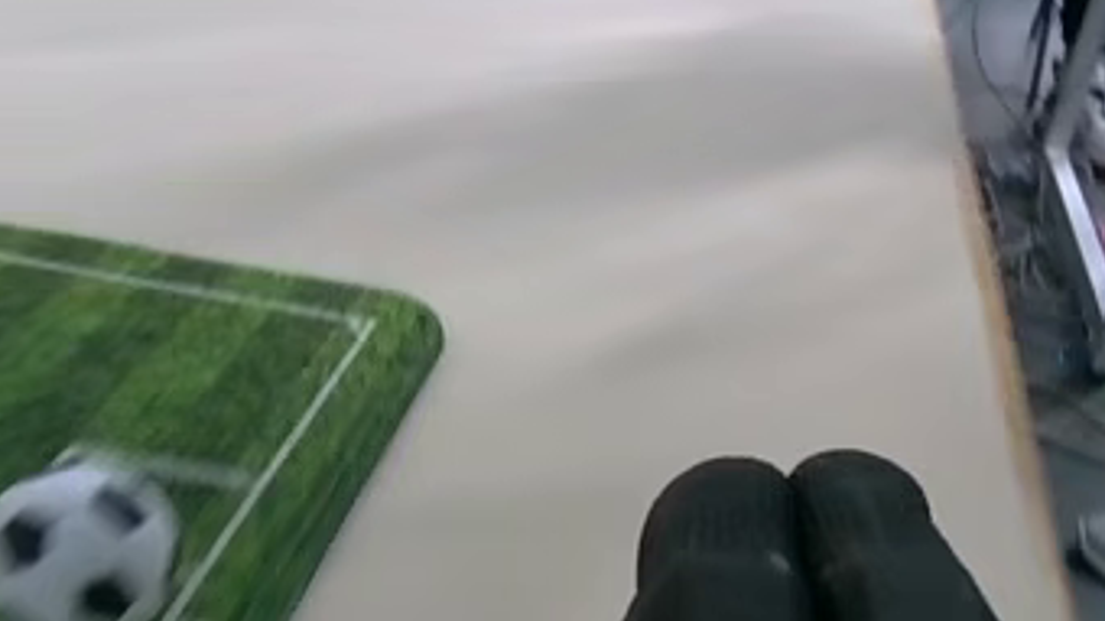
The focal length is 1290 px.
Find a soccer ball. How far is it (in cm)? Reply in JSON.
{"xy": [73, 551], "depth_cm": 15.6}
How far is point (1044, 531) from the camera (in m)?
0.21
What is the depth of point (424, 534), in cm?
18.7
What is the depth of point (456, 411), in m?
0.21
